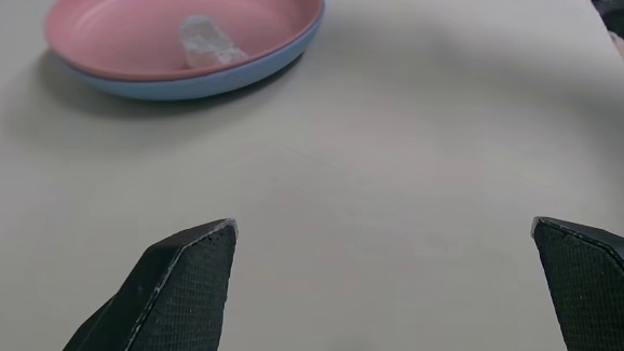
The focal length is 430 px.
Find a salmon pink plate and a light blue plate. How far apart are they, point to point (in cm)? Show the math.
Salmon pink plate: pixel (130, 11), depth ≈ 34.7 cm
Light blue plate: pixel (193, 84), depth ≈ 25.2 cm
Gap across the image ≈ 12.3 cm
Depth gap = 34.7 − 25.2 = 9.5 cm
Straight-line distance = √(gap across the image² + depth gap²) = √(12.3² + 9.5²) = 15.5 cm
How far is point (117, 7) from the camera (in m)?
0.343
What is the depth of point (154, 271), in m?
0.069
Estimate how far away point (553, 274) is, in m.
0.092
